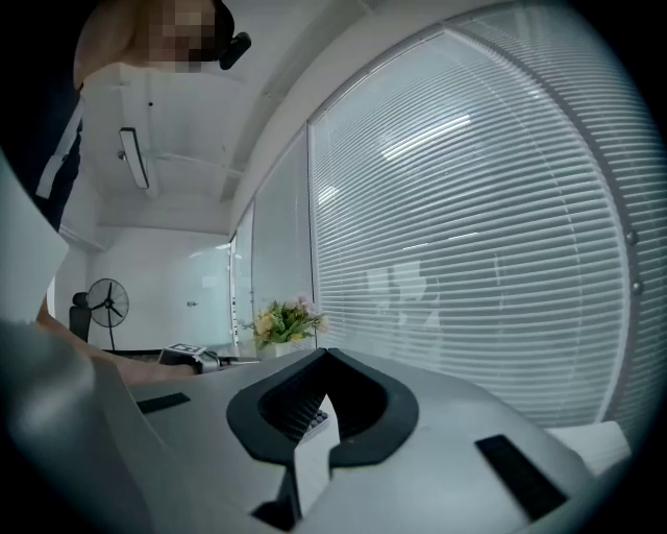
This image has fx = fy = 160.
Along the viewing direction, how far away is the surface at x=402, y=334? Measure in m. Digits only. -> 0.439
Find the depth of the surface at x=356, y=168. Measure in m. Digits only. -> 0.579
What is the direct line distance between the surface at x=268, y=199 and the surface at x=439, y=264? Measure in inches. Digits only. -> 53.1
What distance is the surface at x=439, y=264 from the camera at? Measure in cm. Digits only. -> 37.0
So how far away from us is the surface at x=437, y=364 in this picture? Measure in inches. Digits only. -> 13.9
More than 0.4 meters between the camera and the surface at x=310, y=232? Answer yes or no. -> yes
